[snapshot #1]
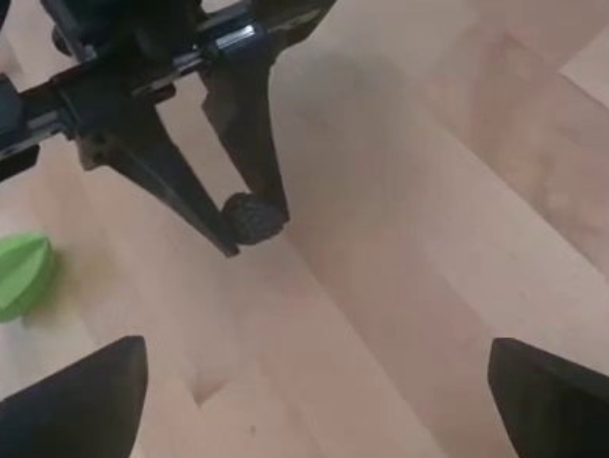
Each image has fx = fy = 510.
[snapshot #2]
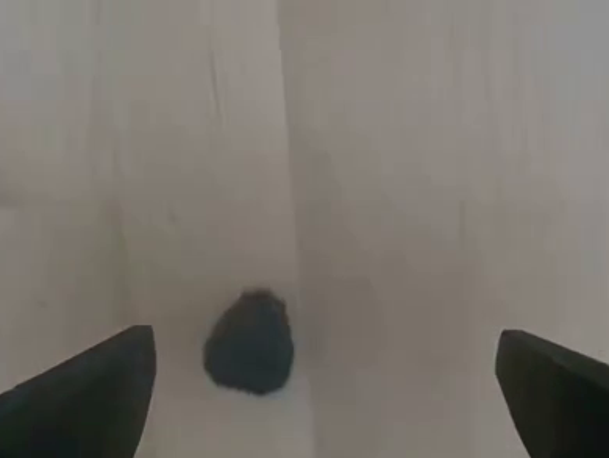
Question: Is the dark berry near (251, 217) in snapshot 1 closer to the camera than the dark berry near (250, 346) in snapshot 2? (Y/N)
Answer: N.

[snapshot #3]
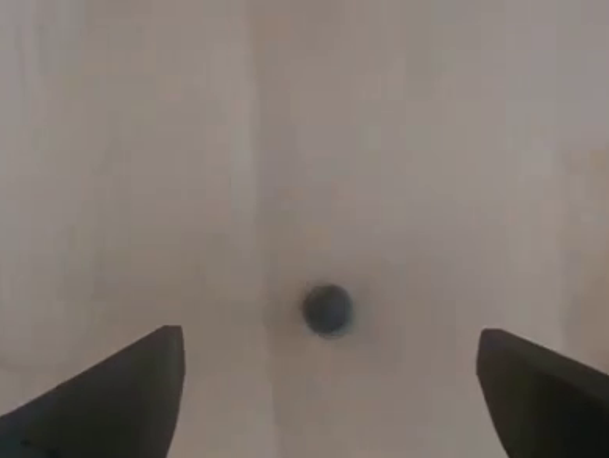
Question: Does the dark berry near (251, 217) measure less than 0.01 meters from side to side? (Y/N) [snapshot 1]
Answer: N.

